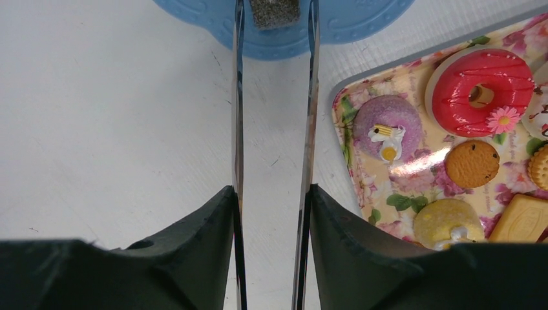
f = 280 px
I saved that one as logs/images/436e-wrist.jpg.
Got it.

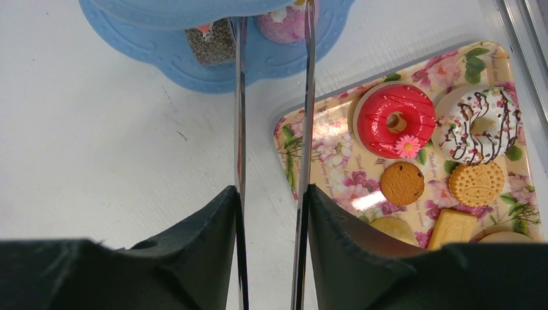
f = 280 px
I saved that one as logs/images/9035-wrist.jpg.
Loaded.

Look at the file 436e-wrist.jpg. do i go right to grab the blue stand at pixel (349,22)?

yes

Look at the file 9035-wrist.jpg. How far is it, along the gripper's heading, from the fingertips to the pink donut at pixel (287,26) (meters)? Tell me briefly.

Around 0.133m to go.

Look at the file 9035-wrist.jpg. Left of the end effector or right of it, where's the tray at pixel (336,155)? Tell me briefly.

The tray at pixel (336,155)? right.

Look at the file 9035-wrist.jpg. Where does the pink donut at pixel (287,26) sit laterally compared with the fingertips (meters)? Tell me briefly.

I'd say 0.011m to the right.

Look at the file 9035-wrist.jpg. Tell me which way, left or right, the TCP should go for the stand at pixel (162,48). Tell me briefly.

Left, I think.

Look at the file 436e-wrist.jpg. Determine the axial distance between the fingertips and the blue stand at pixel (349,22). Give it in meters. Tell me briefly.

About 0.134m along the axis.

